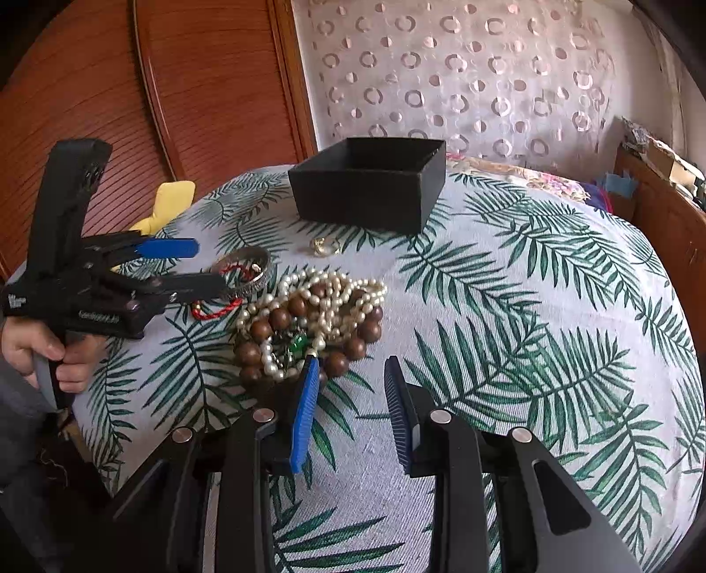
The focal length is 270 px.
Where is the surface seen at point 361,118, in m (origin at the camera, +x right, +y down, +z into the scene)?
(0.075, -1.443, 1.851)

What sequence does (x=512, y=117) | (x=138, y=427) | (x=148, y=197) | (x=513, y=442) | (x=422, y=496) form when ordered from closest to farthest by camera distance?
(x=513, y=442) → (x=422, y=496) → (x=138, y=427) → (x=148, y=197) → (x=512, y=117)

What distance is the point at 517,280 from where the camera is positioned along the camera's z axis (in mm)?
172

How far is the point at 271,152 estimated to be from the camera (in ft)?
3.631

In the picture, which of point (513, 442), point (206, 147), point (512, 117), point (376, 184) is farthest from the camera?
point (512, 117)

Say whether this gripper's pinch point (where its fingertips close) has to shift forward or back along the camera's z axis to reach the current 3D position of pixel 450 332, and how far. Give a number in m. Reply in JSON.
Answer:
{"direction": "forward", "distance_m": 0.023}

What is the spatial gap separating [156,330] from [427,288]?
8.72 inches

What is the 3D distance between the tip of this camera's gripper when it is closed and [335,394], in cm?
1.8

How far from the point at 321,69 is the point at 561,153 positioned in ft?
6.413

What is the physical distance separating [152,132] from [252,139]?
47.4 cm

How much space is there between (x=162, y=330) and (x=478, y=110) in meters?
2.109

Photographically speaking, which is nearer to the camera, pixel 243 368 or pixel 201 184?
pixel 243 368

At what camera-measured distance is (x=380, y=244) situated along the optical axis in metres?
0.223

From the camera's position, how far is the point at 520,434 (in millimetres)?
63

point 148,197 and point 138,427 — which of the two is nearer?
point 138,427

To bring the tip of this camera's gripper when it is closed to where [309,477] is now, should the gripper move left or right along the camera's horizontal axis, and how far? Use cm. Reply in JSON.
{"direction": "left", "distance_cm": 2.1}

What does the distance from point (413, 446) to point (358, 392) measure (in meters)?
0.066

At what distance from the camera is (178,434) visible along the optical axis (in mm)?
63

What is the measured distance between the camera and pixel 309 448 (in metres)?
0.116

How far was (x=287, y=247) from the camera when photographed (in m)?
0.240

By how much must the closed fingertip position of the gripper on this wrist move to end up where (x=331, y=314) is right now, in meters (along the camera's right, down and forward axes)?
(-0.013, -0.026, 0.031)

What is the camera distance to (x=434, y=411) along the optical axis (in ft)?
0.258

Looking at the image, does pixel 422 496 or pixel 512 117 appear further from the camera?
pixel 512 117

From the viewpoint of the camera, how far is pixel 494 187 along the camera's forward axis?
0.282 metres

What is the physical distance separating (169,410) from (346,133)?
7.753 feet

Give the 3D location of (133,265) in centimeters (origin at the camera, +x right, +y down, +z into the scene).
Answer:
(-30.1, -4.4, 28.4)

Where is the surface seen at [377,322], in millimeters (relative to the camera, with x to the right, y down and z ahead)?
(15, 14, 156)
